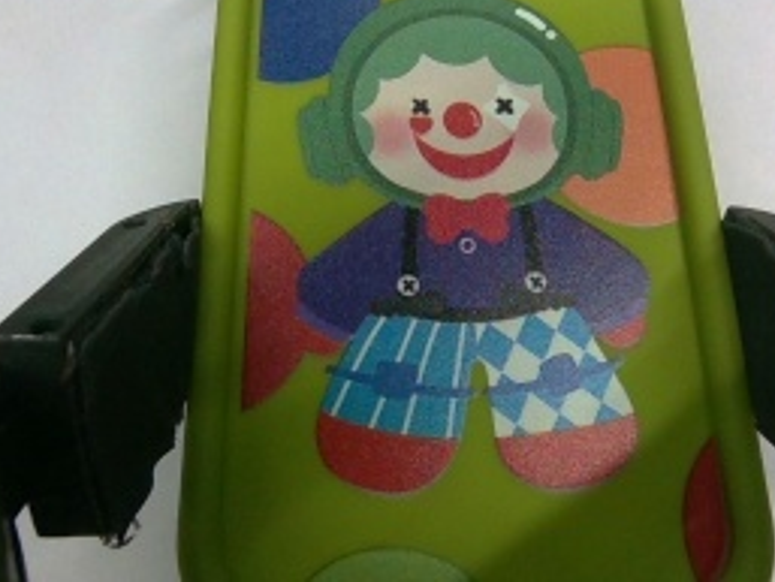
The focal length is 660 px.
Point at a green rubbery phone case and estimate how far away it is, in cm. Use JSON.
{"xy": [471, 420], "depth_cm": 7.9}
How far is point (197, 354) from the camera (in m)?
0.081
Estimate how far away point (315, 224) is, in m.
0.086
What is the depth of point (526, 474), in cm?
7.7
